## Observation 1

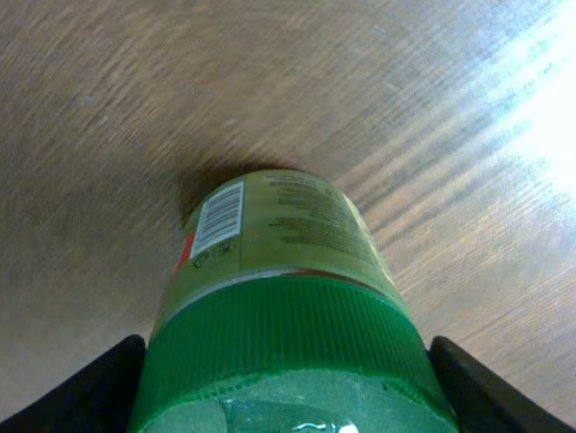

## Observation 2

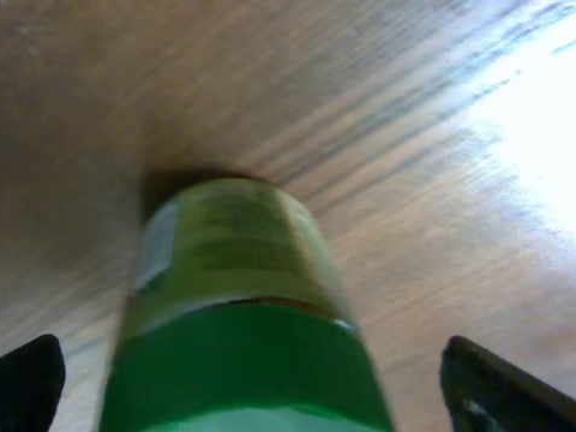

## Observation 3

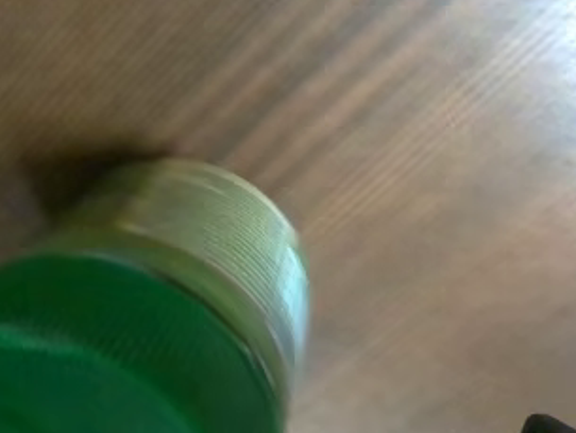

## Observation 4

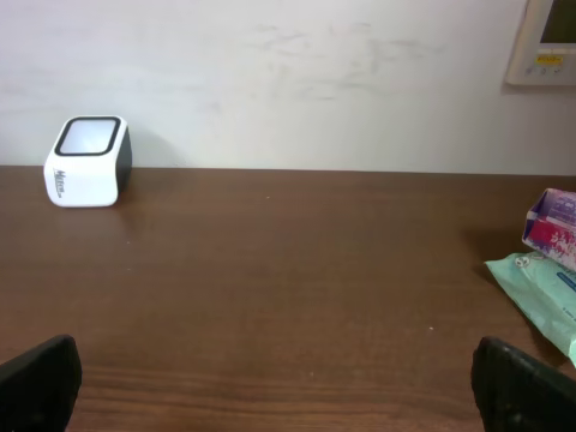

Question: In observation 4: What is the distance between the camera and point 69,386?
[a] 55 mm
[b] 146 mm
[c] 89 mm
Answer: c

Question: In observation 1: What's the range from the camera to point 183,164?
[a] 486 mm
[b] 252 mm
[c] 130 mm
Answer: c

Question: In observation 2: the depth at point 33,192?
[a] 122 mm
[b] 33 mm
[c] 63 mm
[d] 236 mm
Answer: a

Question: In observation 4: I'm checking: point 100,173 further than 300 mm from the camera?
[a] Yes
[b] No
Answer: a

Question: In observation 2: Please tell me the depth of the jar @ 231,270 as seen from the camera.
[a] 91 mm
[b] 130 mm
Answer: a

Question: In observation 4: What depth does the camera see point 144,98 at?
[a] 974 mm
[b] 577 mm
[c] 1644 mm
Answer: b

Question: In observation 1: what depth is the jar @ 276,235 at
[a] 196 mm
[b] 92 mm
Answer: b

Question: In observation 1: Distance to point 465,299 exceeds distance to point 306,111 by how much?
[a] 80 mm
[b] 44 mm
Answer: b

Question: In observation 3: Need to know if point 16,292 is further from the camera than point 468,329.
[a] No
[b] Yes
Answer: a

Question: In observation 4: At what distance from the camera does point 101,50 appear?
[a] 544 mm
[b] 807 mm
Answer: a

